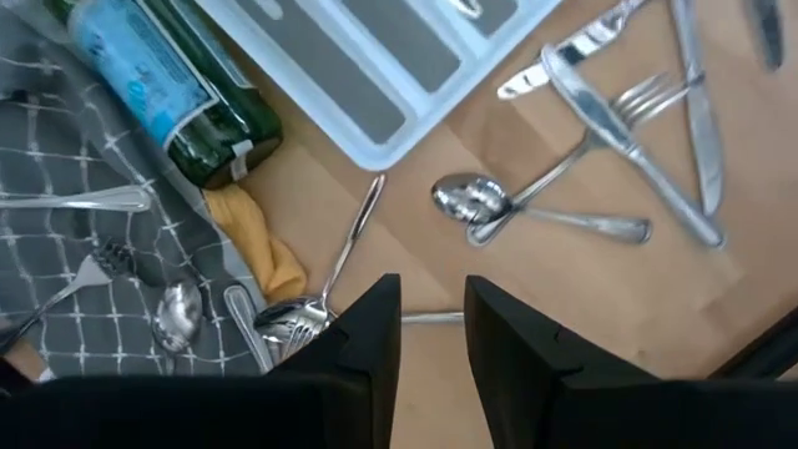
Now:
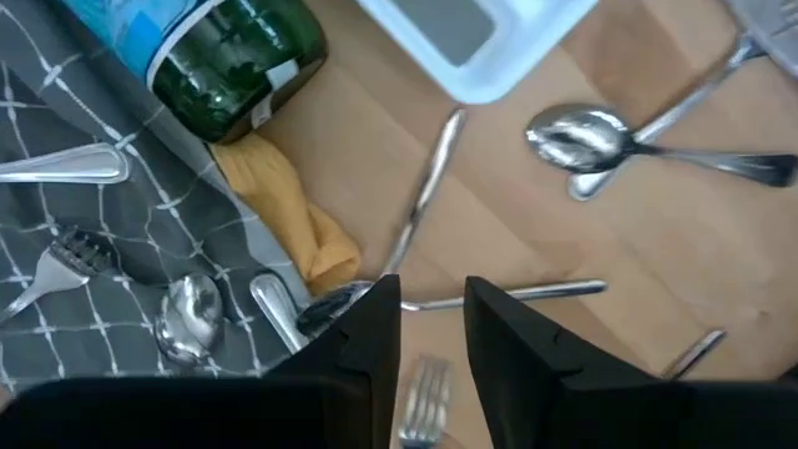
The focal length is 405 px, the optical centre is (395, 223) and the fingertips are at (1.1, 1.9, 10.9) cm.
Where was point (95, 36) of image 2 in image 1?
[137, 120]
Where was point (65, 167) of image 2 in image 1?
[109, 200]
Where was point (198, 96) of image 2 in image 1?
[193, 158]
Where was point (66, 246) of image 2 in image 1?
[101, 254]
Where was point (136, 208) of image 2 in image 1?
[150, 230]
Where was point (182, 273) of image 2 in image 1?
[176, 280]
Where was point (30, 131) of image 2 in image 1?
[93, 175]
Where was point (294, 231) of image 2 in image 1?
[256, 253]
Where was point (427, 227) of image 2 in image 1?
[357, 259]
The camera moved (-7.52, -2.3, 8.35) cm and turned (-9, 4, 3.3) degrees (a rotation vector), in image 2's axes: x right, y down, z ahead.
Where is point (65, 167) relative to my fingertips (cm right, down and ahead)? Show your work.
Match in image 1: (109, 200)
Lens distortion: small
Without the rotation = (109, 200) rotated by (9, -4, -3.3) degrees = (55, 151)
Shift in y = 151 - 167 = -16 px
Pixels from centre = 151 - 223 = -72 px
Depth = (focal length × move down - pixels from centre × move ahead) / shift = (405 × (-2.3) - (-72) × 8.35) / (-16) = (-931.5 - (-601.2)) / (-16) = -330.3 / (-16) = 20.6 cm
Right of the camera ≈ -17.0 cm
Down from the camera ≈ -2.8 cm
Offset = (right, down, depth) - fingertips = (-17.0, -2.8, 20.6) - (1.1, 1.9, 10.9) = (-18.1, -4.7, 9.7) cm
Between the fingers? no
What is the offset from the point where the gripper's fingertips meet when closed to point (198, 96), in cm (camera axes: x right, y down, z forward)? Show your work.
Match in image 1: (193, 158)
Lens distortion: small
Without the rotation = (193, 158) rotated by (9, -4, -3.3) degrees = (142, 100)
Shift in x = 142 - 198 = -56 px
Pixels from centre = 142 - 395 = -253 px
Depth = (focal length × move right - pixels from centre × move ahead) / shift = (405 × (-7.52) - (-253) × 8.35) / (-56) = (-3045.6 - (-2112.55)) / (-56) = -933.05 / (-56) = 16.7 cm
Right of the camera = (x - centre x) × depth / focal length = (198 - 395) × 16.7 / 405 = -8.1 cm
Down from the camera = (y - centre y) × depth / focal length = (96 - 223) × 16.7 / 405 = -5.2 cm
Offset = (right, down, depth) - fingertips = (-8.1, -5.2, 16.7) - (1.1, 1.9, 10.9) = (-9.2, -7.1, 5.8) cm
Between the fingers? no
